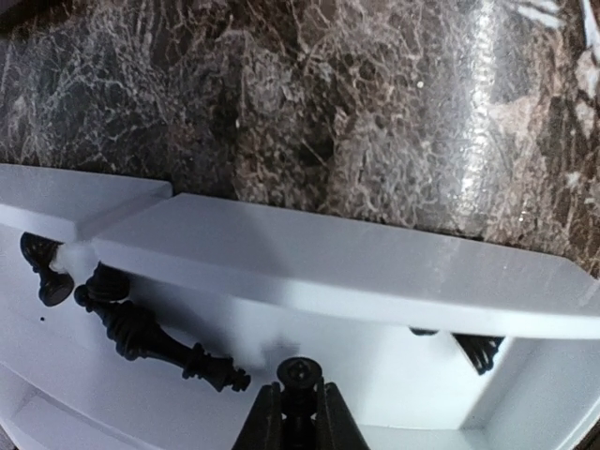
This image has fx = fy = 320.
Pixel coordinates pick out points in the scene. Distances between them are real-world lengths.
(1) Tell me the distance between the spot at (149,148) and the spot at (465,265).
Solution: 92 mm.
(2) Where along the depth axis is the spot at (169,194), counting from the camera?
Solution: 91 mm.
(3) I want to know how far the spot at (273,232) is from the camera.
Solution: 70 mm.
(4) Which is nearer in depth, the spot at (480,89) or the spot at (202,386)?
Solution: The spot at (480,89).
(5) Depth reading at the spot at (465,265)?
Solution: 64 mm.
(6) what is distance of the spot at (202,374) to the camera
Solution: 98 mm.
